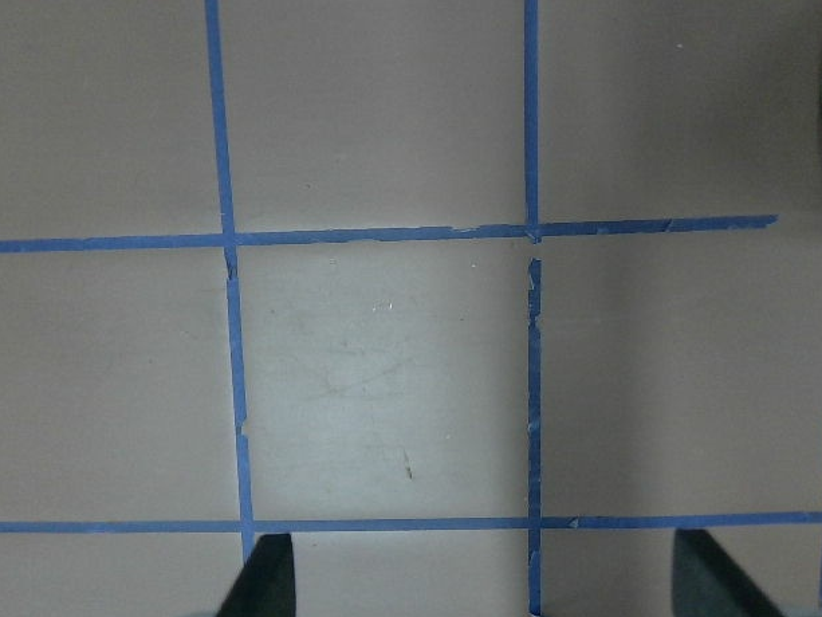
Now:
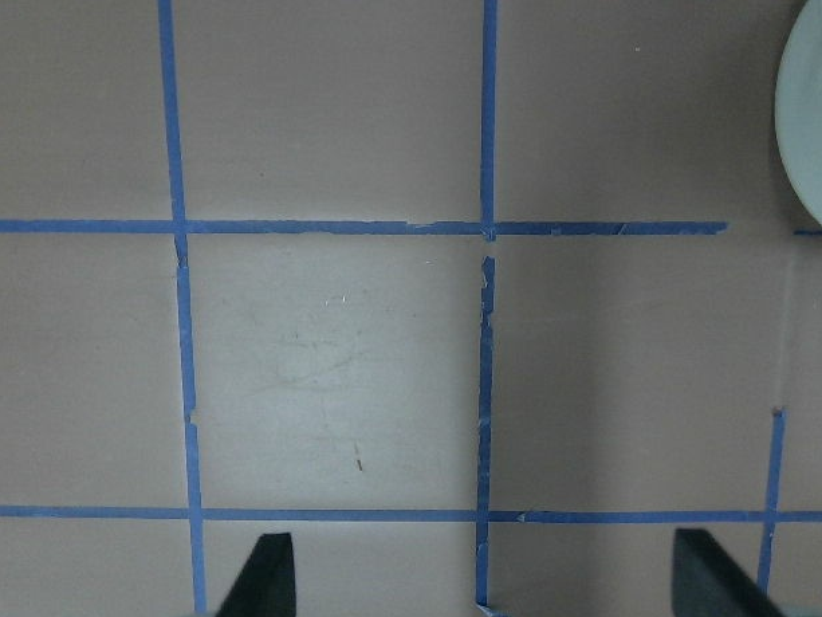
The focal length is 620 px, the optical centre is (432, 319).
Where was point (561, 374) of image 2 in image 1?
[611, 376]
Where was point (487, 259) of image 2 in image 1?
[533, 261]
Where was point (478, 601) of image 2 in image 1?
[531, 611]
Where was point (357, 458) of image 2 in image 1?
[407, 465]
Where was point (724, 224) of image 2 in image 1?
[774, 217]
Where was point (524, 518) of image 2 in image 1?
[577, 524]
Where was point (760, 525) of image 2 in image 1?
[821, 526]
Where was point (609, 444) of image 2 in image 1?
[663, 446]
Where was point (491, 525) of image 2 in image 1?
[543, 532]
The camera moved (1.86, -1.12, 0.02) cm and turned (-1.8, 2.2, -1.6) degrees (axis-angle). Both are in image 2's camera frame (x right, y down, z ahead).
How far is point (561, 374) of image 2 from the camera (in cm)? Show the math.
In image 1: (611, 376)
Lens distortion: small
Corrected for the turn = (611, 376) rotated by (1.8, -2.2, 1.6) degrees = (584, 361)
Shift in x = 584 - 561 = 23 px
Pixels from centre = 584 - 432 = 152 px
Depth = (focal length * move right - pixels from centre * move ahead) / shift = (620 * 1.86 - 152 * 0.02) / 23 = (1153.2 - 3.04) / 23 = 1150.16 / 23 = 50.0 cm
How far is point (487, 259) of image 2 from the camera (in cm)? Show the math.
In image 1: (533, 261)
Lens distortion: small
Corrected for the turn = (533, 261) rotated by (1.8, -2.2, 1.6) degrees = (511, 244)
Shift in x = 511 - 487 = 24 px
Pixels from centre = 511 - 432 = 79 px
Depth = (focal length * move right - pixels from centre * move ahead) / shift = (620 * 1.86 - 79 * 0.02) / 24 = (1153.2 - 1.58) / 24 = 1151.62 / 24 = 48.0 cm
